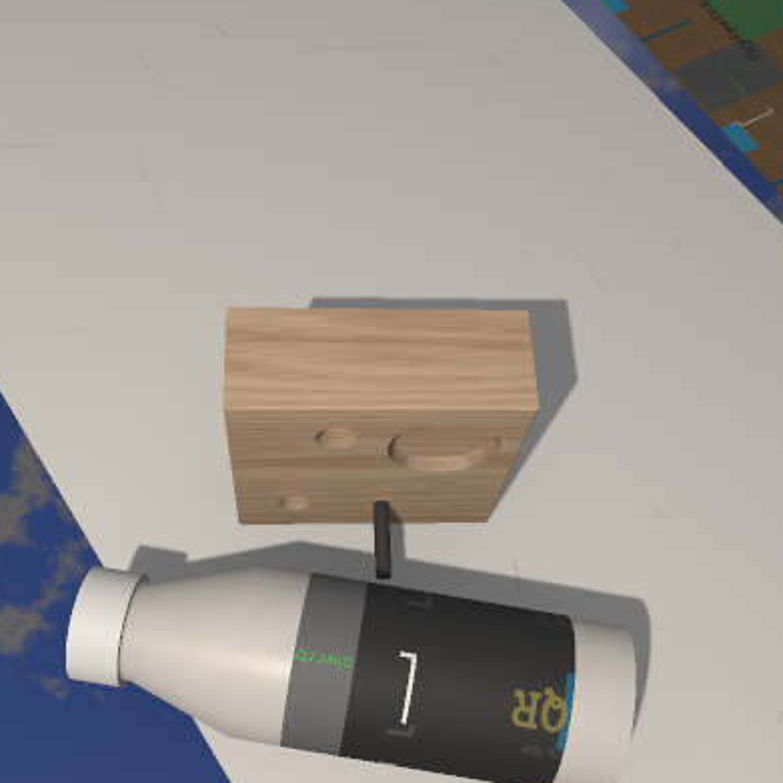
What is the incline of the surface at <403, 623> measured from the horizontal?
Approx. 19°.
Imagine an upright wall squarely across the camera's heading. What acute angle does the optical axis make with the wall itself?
Approx. 30°.
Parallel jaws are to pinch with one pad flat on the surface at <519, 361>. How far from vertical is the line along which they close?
Approx. 0°.
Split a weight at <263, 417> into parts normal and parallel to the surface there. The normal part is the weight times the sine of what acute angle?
Approx. 2°.
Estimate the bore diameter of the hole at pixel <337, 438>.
Approx. 0.01 m.
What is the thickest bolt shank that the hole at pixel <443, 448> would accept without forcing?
Approx. 0.03 m.
